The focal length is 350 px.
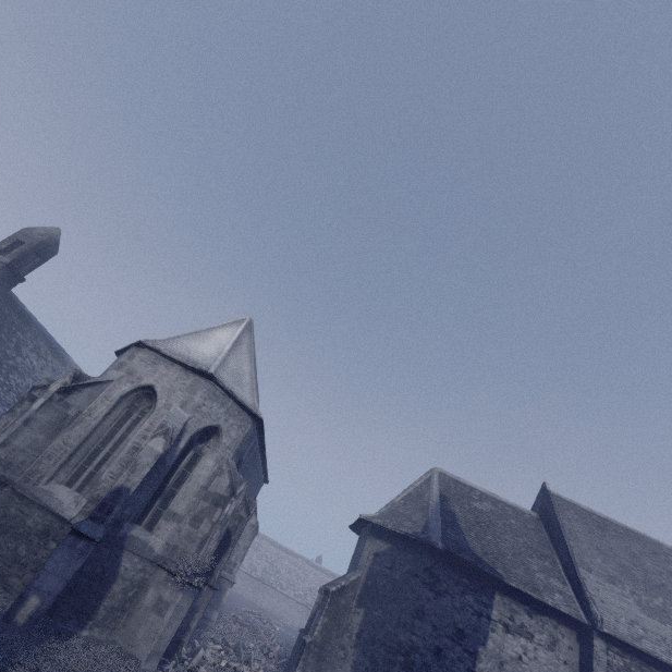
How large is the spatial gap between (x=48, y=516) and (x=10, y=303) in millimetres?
15695

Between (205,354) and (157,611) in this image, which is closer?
(157,611)

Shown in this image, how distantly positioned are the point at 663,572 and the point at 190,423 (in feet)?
75.7

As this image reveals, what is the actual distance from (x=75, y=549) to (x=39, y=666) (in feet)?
6.64

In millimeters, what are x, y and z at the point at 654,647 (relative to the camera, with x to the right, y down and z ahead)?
(11738, 11555, 12845)

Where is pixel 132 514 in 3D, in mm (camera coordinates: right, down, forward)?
(-5878, 5186, 9903)

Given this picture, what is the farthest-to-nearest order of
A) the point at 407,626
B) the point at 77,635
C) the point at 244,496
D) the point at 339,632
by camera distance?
1. the point at 339,632
2. the point at 407,626
3. the point at 244,496
4. the point at 77,635

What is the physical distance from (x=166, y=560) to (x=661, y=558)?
2335 centimetres

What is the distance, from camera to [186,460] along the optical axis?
11.7 meters

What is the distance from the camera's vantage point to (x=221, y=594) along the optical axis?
59.8ft

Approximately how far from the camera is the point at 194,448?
39.3 feet

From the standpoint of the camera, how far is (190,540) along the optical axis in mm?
10675

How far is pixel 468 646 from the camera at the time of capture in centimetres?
1275

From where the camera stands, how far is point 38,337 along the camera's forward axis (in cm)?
2116

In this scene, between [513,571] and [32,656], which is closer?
[32,656]

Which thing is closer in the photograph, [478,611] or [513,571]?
[478,611]

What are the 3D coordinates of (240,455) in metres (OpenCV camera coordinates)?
(-3.75, 4.73, 13.51)

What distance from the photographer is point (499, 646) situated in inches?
507

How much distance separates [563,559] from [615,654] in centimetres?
356

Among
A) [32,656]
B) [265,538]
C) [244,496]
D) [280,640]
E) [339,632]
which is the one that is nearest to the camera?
[32,656]

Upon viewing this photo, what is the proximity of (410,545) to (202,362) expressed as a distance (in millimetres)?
11776

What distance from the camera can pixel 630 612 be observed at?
1413cm

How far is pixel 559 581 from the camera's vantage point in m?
14.9
